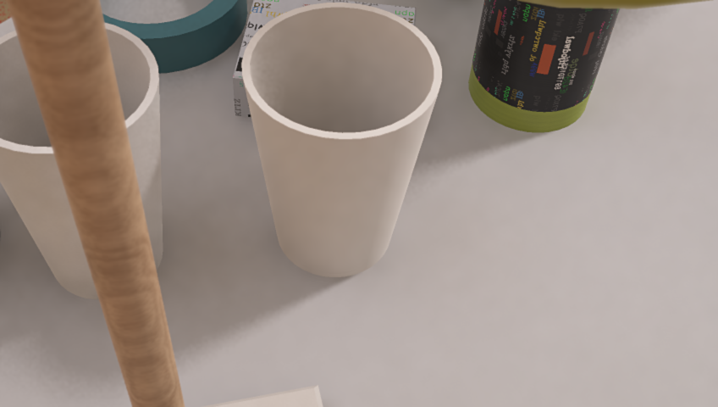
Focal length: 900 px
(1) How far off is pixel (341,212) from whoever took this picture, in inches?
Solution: I'd estimate 14.0 inches.
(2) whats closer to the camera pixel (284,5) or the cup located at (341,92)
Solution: The cup located at (341,92) is the nearer one.
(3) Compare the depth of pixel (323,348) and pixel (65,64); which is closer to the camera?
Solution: Pixel (65,64) is closer.
